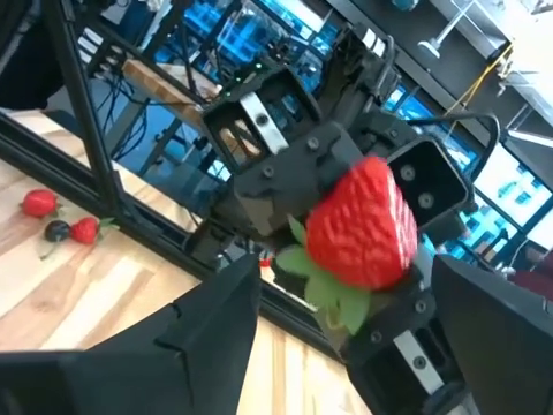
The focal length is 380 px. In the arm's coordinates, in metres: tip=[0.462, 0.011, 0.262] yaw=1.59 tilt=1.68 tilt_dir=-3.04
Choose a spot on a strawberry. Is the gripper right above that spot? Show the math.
Strawberry: pixel (360, 225)
Where the gripper would land: (345, 280)
Gap right in the picture ≈ -0.009 m (measured parallel to the ground, though from here the point appears right of the landing spot)
Gap up in the picture ≈ -0.007 m (measured parallel to the ground, though from here the point appears above the landing spot)
Picture right, in the arm's axes = (cos(yaw), sin(yaw)) = (cos(1.59), sin(1.59)) = (-0.019, 1.000)
Picture up, in the arm's axes = (-sin(yaw), cos(yaw)) = (-1.000, -0.019)
Move = gap right × picture right + gap up × picture up = -0.009 × (-0.019, 1.000) + (-0.007) × (-1.000, -0.019) = (0.007, -0.009) m
New position = tip + move = (0.462, 0.011) + (0.007, -0.009) = (0.469, 0.002) m
Length of the move = √(0.007² + (-0.009)²) = 0.011 m
Lined up (within 0.02 m)? 0.011 < 0.02, so yes
